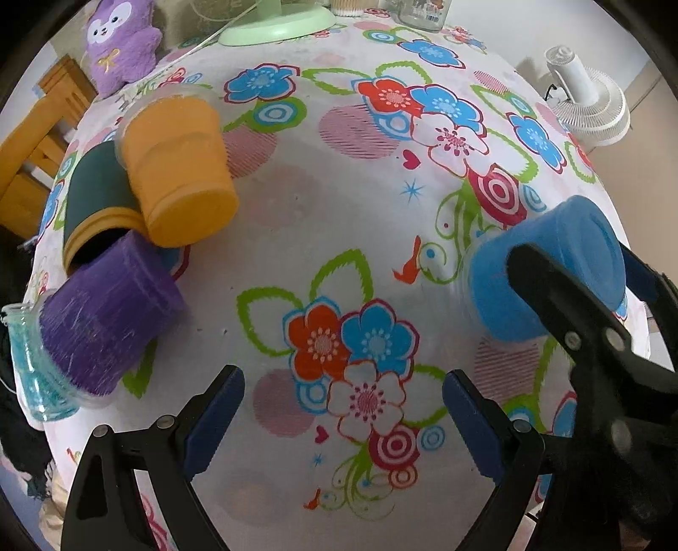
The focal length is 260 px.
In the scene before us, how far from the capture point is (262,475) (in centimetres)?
11.6

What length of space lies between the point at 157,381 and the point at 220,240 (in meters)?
0.10

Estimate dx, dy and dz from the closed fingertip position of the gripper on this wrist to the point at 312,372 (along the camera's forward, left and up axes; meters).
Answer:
(0.000, 0.015, -0.005)

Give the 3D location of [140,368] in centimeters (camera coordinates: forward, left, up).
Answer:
(12.4, 12.8, -4.7)

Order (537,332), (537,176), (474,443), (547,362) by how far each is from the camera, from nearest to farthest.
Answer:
(474,443), (537,332), (547,362), (537,176)

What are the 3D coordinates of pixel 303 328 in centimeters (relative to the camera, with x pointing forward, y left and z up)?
(13.5, 2.0, -1.7)

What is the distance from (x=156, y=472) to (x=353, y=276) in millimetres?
126

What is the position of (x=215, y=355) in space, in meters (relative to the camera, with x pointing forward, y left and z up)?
(0.129, 0.070, -0.034)

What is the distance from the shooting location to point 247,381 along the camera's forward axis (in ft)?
0.42

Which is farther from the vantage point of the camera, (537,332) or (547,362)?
(547,362)

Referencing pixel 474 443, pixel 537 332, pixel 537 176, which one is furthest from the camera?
pixel 537 176

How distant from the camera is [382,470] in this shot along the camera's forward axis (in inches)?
4.73

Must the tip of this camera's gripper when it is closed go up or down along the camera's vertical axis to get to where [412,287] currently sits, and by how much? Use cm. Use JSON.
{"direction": "up", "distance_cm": 3.9}

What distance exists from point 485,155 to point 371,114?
0.10 metres

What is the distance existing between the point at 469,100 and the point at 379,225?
0.19 meters

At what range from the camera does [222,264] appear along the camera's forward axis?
0.459 feet

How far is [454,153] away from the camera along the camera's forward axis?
0.538 feet

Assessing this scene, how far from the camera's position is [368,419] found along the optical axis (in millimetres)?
126

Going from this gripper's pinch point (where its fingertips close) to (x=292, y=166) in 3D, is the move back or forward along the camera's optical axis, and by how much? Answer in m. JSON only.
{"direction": "forward", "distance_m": 0.024}

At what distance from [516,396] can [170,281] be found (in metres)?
0.22

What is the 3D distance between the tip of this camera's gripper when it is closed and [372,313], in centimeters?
3.1

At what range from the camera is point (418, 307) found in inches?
5.48

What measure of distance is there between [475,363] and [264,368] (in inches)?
4.67

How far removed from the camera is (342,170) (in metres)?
0.15

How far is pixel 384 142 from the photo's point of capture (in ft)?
0.53

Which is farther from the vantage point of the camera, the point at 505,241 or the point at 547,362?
the point at 547,362

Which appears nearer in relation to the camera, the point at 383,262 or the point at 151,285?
the point at 151,285
